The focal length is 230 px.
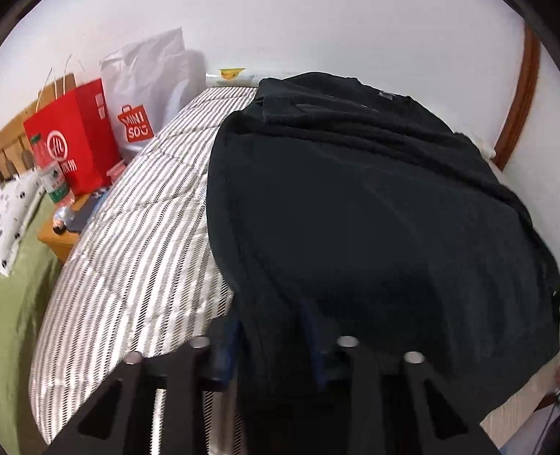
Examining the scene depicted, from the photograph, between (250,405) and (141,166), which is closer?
(250,405)

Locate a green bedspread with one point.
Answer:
(10, 299)

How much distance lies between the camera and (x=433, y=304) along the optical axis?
12.8 centimetres

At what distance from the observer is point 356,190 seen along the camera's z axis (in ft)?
0.631

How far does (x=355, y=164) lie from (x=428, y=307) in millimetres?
155

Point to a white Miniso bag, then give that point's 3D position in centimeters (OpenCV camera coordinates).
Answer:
(145, 102), at (-28.2, -27.3, 35.9)

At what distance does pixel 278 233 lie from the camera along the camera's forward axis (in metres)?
0.156

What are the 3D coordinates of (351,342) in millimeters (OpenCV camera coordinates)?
(29, 45, 77)

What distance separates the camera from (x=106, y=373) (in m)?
0.079

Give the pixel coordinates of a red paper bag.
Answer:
(75,135)

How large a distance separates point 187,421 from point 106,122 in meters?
0.603

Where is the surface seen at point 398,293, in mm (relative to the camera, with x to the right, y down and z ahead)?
(82, 44, 133)

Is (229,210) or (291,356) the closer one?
(291,356)

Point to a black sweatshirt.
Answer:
[367,208]

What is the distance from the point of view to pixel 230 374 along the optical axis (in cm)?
6.5

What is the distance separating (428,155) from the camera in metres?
0.250

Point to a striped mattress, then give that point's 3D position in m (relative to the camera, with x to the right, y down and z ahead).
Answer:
(137,244), at (-0.106, 0.012, 0.143)

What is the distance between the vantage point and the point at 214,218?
15.1cm

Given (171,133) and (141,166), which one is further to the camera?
(171,133)

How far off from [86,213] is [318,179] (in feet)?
1.489

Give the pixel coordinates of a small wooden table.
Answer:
[57, 241]

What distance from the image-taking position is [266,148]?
0.742ft
